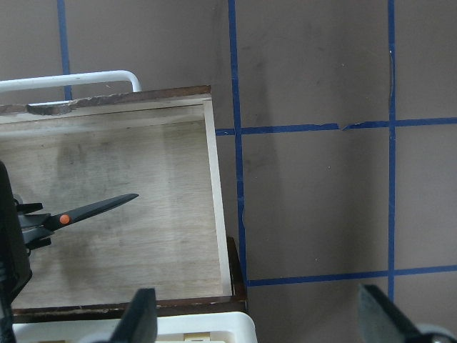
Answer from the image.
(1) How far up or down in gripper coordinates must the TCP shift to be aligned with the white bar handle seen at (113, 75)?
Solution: up: 14.0 centimeters
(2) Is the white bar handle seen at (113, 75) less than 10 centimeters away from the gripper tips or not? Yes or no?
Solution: no
